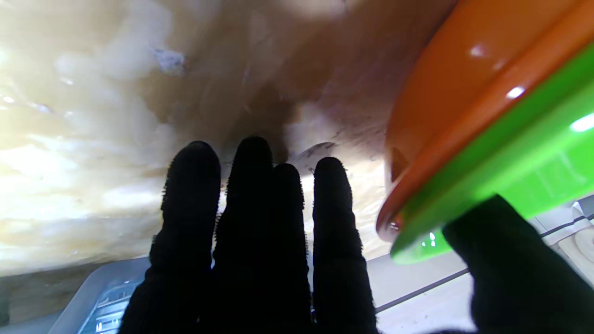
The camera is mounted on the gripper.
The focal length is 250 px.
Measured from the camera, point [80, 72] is 7.4 cm away.
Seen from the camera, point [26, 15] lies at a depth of 6.0 cm.
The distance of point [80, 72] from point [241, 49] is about 4.8 cm.
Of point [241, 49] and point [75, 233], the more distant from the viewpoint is point [75, 233].
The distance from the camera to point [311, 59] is 9.6 cm.
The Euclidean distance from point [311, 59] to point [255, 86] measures 2.4 cm.
